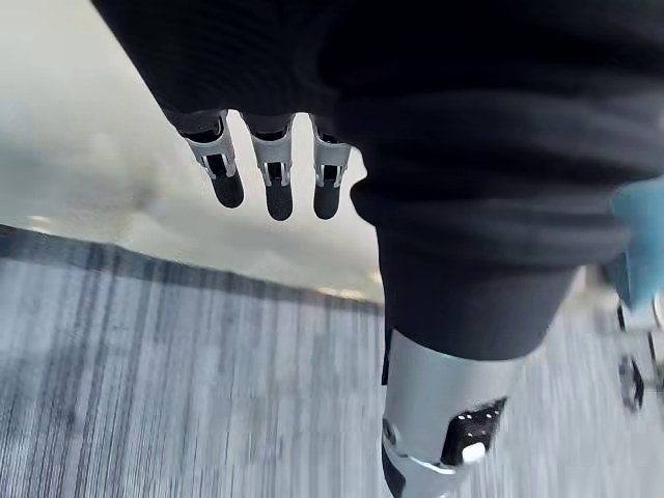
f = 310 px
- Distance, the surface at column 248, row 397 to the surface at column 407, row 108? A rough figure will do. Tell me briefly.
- 27 inches or so.
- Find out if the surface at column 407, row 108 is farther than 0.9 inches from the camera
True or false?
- True
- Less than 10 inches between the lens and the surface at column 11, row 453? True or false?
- False
